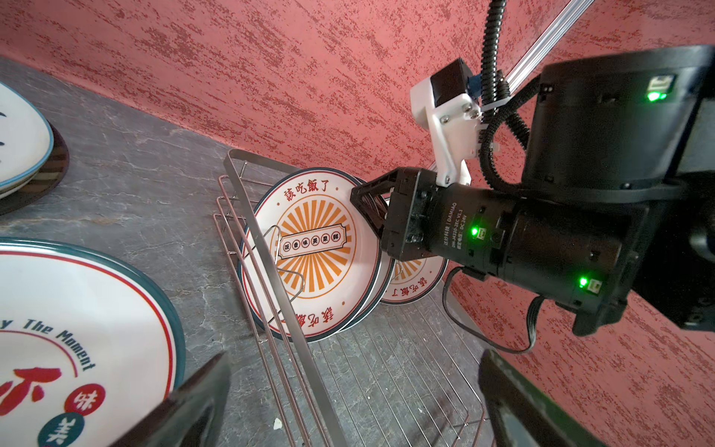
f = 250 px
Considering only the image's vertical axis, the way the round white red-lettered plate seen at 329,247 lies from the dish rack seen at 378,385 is up.
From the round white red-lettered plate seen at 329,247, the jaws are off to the right as seen in the photo.
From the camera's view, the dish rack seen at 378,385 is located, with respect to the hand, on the right.
